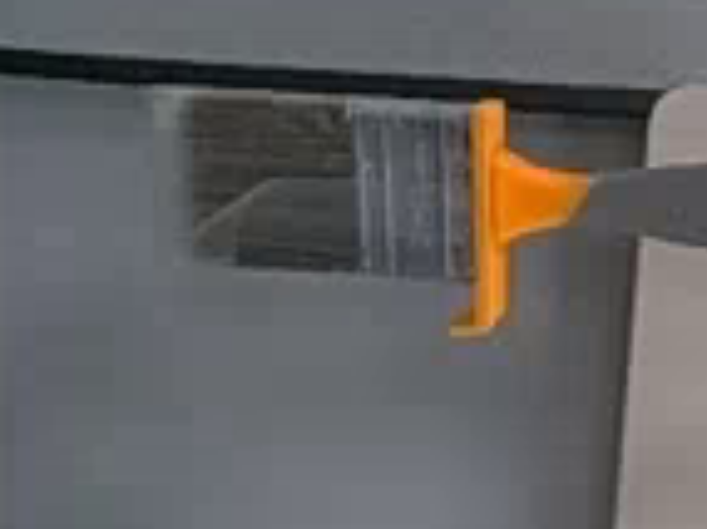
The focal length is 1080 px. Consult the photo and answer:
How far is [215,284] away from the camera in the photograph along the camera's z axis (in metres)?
0.429

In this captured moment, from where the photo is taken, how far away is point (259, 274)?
1.389ft

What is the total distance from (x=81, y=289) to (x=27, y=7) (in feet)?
0.348

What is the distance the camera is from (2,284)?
1.519 feet

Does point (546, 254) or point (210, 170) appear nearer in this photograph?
point (210, 170)

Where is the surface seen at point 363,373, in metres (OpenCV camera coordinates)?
(0.005, 0.041, 0.408)

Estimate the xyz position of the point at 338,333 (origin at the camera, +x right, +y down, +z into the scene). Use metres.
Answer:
(-0.004, 0.026, 0.412)

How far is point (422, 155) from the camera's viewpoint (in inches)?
11.55

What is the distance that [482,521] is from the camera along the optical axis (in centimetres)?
39.2

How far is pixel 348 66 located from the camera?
40.5cm

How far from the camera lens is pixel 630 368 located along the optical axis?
344 millimetres

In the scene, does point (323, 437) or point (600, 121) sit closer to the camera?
point (600, 121)

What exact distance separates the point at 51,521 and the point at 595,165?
0.850 ft

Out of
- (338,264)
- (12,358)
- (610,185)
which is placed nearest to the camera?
(610,185)

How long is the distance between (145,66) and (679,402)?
220 mm

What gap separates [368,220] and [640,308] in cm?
10.0

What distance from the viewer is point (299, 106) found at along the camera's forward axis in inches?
12.01

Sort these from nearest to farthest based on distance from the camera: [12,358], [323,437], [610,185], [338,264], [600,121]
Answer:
[610,185] < [338,264] < [600,121] < [323,437] < [12,358]

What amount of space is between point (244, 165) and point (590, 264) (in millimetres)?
131

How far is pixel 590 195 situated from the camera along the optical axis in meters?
0.282

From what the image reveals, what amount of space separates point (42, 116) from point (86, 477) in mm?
140

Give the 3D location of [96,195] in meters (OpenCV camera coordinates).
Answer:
(-0.093, -0.025, 0.447)
